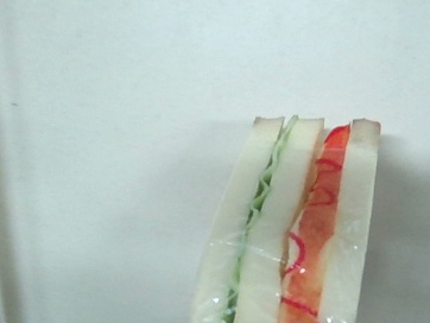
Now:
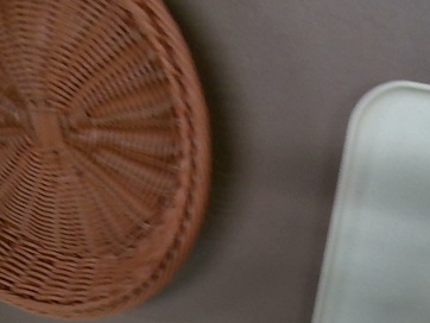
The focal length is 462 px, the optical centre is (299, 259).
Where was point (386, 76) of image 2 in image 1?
out of view
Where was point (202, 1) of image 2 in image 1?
out of view
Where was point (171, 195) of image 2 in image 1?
out of view
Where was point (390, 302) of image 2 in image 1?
[112, 278]
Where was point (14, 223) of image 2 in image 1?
out of view
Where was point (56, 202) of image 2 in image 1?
out of view
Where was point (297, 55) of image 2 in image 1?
out of view
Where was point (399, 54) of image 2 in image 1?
out of view
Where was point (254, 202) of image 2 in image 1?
out of view
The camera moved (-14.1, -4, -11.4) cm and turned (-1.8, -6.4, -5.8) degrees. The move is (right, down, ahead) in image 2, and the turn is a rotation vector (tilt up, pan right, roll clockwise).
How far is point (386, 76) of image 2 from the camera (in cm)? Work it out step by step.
In image 1: out of view, so can't triangulate
Estimated depth ≈ 30.5 cm
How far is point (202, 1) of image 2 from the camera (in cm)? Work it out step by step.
In image 1: out of view, so can't triangulate
Estimated depth ≈ 31.1 cm
